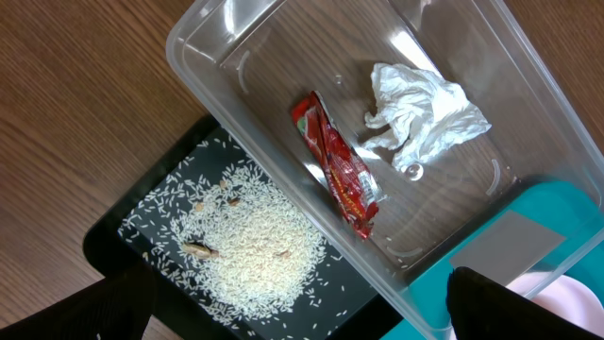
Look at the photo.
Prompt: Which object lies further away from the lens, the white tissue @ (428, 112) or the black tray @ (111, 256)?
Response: the black tray

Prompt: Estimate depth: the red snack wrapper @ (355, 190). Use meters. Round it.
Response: 0.28 m

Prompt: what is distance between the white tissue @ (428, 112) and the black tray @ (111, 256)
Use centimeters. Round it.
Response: 32 cm

